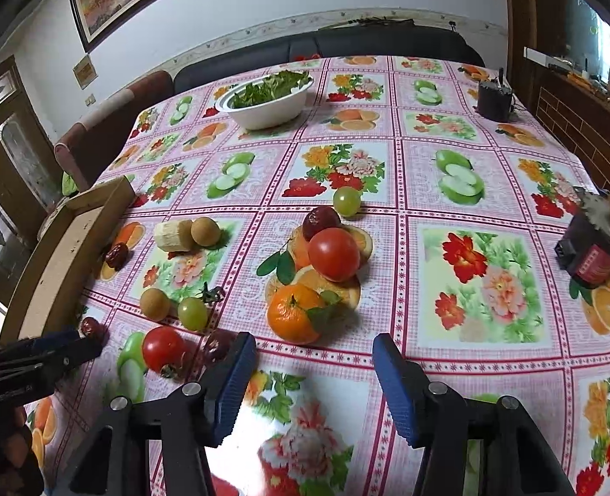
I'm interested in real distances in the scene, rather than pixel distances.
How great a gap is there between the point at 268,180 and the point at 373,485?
0.27 meters

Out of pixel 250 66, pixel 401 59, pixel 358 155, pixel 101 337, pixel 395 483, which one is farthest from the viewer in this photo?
pixel 250 66

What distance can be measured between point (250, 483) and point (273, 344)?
0.09 meters

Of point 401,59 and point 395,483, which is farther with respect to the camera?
point 401,59

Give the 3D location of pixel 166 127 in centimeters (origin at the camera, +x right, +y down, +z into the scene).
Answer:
(-30.1, -26.8, 47.2)

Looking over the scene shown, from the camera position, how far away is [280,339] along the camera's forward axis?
15.4 cm

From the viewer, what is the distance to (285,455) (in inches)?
4.13

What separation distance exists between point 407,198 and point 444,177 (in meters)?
0.05

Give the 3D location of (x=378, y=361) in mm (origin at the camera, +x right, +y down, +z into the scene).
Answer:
(29, 45, 94)

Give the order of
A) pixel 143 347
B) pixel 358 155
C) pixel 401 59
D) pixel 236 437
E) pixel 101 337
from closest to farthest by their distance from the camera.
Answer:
1. pixel 236 437
2. pixel 143 347
3. pixel 101 337
4. pixel 358 155
5. pixel 401 59

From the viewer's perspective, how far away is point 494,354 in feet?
0.38

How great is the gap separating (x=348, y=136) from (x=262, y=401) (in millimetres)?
286

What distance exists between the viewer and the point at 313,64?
0.43 m

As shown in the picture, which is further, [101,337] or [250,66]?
[250,66]

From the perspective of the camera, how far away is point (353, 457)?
9.9cm

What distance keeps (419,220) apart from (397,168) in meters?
0.07

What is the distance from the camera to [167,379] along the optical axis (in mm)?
146

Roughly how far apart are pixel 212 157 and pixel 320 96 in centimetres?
21.1

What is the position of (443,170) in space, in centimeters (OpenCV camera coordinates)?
(13.6, -8.0, 22.7)

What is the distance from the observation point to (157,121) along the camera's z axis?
0.49 metres

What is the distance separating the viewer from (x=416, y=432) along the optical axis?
1.95 inches

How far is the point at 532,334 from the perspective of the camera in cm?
11.3

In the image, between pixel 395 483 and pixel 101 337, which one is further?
pixel 101 337
